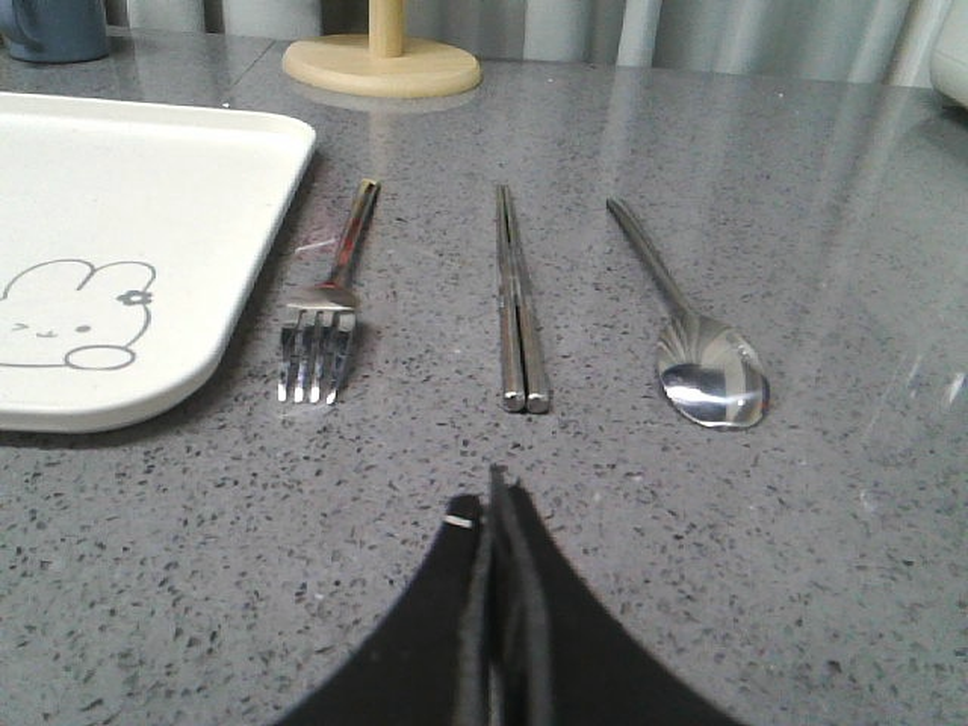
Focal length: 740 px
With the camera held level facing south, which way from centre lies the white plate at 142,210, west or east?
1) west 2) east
2)
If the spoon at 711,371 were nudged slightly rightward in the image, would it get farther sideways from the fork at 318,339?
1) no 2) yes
2)
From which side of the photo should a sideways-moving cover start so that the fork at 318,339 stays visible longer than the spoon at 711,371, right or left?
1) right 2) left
1)
